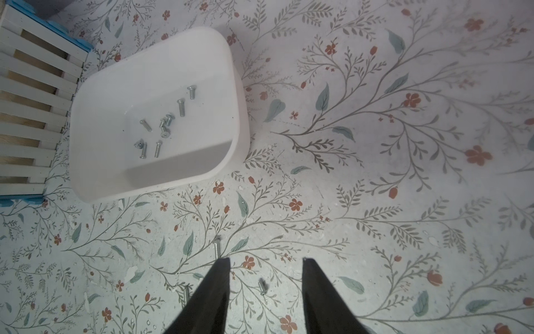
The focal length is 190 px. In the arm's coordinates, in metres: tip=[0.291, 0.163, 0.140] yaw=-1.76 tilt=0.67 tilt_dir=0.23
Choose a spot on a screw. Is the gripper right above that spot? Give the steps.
Screw: pixel (180, 101)
Spot straight below the gripper: (299, 226)
Gap right in the picture ≈ -0.171 m
Gap up in the picture ≈ 0.161 m
Picture right, in the arm's axes = (cos(yaw), sin(yaw)) = (cos(-1.76), sin(-1.76)) = (-0.188, -0.982)
Picture up, in the arm's axes = (-sin(yaw), cos(yaw)) = (0.982, -0.188)
Move = gap right × picture right + gap up × picture up = -0.171 × (-0.188, -0.982) + 0.161 × (0.982, -0.188) = (0.190, 0.138) m
Goal = tip + move = (0.291, 0.163) + (0.190, 0.138) = (0.481, 0.301) m
Length of the move = √(0.190² + 0.138²) = 0.235 m
Lined up (within 0.02 m)? 0.235 ≥ 0.02, so no
